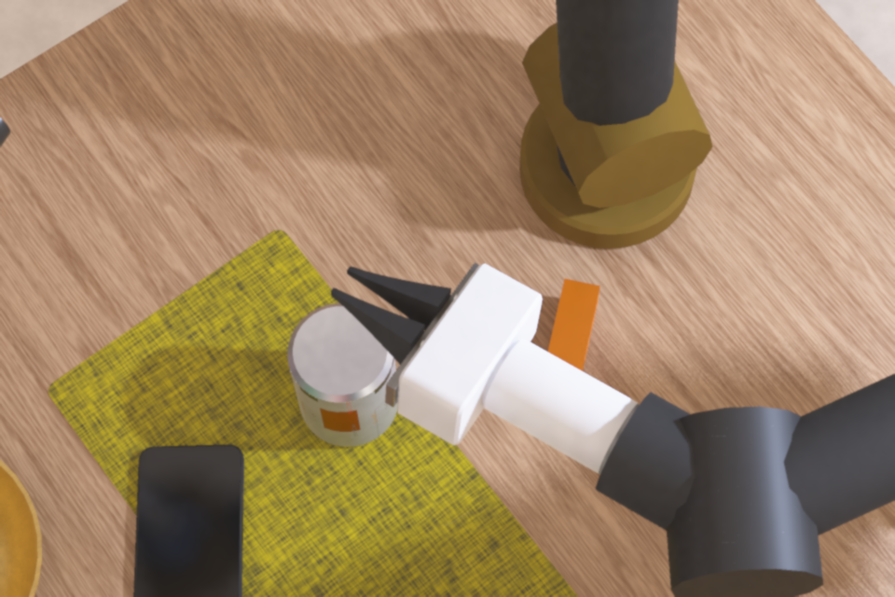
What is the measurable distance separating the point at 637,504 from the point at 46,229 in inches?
25.98

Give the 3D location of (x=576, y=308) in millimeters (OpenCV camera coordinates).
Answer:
(96, 7, 1414)

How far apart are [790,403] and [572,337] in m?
0.172

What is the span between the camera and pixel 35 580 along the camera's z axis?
1.325 metres

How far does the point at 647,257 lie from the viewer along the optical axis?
1.471 m

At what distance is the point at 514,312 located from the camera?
1.027 m

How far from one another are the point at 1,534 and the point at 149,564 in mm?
111

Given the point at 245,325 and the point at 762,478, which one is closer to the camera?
the point at 762,478

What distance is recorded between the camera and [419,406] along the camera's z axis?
101.7 cm

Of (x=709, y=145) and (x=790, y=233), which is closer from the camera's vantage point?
(x=709, y=145)

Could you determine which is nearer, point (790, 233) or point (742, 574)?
point (742, 574)

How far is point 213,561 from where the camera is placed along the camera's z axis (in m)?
1.378

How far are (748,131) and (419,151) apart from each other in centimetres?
26.1

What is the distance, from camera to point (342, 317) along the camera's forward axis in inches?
52.65

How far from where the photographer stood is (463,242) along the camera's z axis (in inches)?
58.18

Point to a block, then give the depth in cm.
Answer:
(574, 322), 141.0 cm

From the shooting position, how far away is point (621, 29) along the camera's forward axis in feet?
3.956

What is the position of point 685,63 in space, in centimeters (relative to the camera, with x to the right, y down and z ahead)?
(19.1, -18.8, 153.4)
